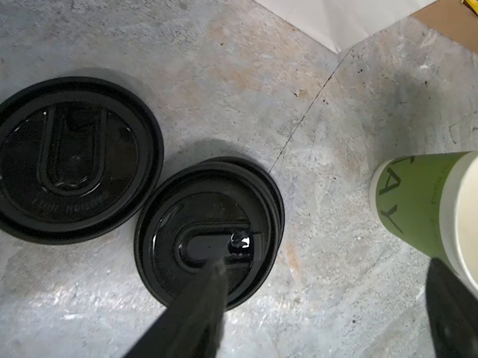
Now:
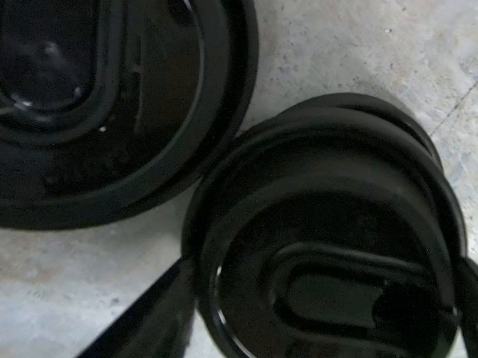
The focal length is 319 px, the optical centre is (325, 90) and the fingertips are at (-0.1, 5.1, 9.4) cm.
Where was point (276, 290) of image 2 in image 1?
[180, 249]
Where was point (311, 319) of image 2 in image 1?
[199, 260]
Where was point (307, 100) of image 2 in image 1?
[194, 164]
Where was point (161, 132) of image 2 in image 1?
[122, 183]
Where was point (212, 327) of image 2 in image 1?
[151, 277]
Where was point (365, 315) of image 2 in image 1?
[225, 250]
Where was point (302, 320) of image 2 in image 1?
[195, 261]
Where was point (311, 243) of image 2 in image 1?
[193, 219]
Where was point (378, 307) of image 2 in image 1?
[231, 245]
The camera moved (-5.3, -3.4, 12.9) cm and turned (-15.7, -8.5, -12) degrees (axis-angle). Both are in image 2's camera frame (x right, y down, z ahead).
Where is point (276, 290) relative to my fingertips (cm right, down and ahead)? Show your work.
Match in image 1: (180, 249)
Lens distortion: small
With the camera's turn undone = (180, 249) rotated by (15.7, 8.5, 12) degrees = (225, 122)
Disparity in y = 122 - 290 = -168 px
Pixels from centre = 122 - 90 = 32 px
Depth = (focal length × move down - pixels from centre × move ahead) / disparity = (319 × (-3.4) - 32 × 12.9) / (-168) = (-1084.6 - 412.8) / (-168) = -1497.4 / (-168) = 8.9 cm
Right of the camera ≈ -1.3 cm
Down from the camera ≈ 5.2 cm
From the fingertips = (right, down, depth) - fingertips = (-1.3, 5.2, 8.9) - (-0.1, 5.1, 9.4) = (-1.2, 0.1, -0.5) cm
Between the fingers? yes
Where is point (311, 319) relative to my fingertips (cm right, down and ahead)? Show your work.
Match in image 1: (199, 260)
Lens distortion: small
With the camera's turn undone = (199, 260) rotated by (15.7, 8.5, 12) degrees = (240, 135)
Disparity in y = 135 - 319 = -184 px
Pixels from centre = 135 - 90 = 45 px
Depth = (focal length × move down - pixels from centre × move ahead) / disparity = (319 × (-3.4) - 45 × 12.9) / (-184) = (-1084.6 - 580.5) / (-184) = -1665.1 / (-184) = 9.0 cm
Right of the camera ≈ -0.4 cm
Down from the camera ≈ 6.1 cm
From the fingertips = (right, down, depth) - fingertips = (-0.4, 6.1, 9.0) - (-0.1, 5.1, 9.4) = (-0.3, 1.0, -0.4) cm
Between the fingers? yes
